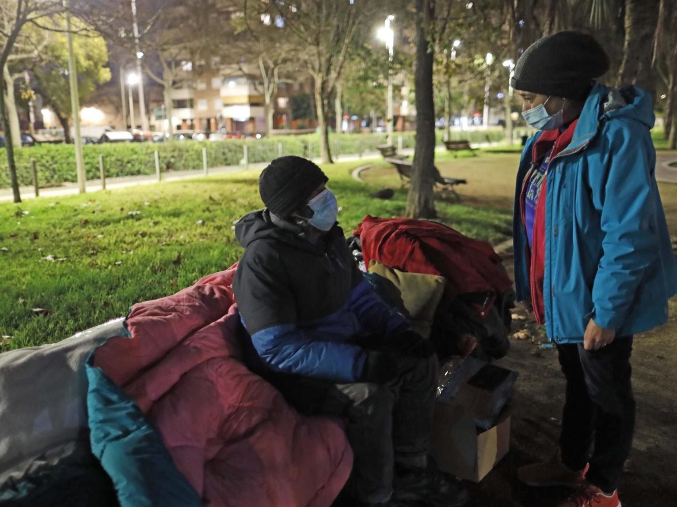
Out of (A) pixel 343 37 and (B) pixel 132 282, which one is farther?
(A) pixel 343 37

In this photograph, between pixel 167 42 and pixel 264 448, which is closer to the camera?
pixel 264 448

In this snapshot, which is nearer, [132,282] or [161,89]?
[132,282]

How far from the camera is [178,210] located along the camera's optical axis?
11.0 meters

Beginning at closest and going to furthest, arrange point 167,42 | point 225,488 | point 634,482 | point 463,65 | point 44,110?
1. point 225,488
2. point 634,482
3. point 463,65
4. point 167,42
5. point 44,110

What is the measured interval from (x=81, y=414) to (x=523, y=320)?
4191mm

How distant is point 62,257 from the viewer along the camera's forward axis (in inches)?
284

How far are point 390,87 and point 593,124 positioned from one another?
2668 centimetres

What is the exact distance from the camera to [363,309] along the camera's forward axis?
3073 mm

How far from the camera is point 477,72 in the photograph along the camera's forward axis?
1015 cm

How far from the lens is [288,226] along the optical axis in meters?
2.74

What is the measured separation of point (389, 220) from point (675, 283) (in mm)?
2215

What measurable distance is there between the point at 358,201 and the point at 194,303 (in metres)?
9.18

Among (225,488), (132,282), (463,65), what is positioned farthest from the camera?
(463,65)

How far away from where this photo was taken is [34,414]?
2101 mm

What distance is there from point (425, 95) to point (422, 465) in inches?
312

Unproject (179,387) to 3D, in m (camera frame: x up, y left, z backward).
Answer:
(-0.54, 0.64, -2.43)

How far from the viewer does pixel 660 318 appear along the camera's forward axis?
242 centimetres

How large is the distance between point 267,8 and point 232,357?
6174mm

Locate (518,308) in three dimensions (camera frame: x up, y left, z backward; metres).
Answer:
(-0.54, -1.77, -5.91)

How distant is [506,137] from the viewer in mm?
44528

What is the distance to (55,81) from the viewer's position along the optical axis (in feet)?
125

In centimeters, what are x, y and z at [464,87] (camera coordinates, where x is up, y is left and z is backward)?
(1005, -763, -3669)
